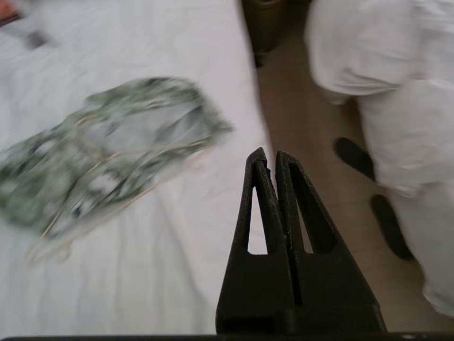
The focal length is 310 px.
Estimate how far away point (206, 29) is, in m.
0.877
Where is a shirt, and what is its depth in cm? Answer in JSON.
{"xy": [89, 151], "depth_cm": 62.0}
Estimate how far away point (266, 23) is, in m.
1.498
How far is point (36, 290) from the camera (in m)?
0.521
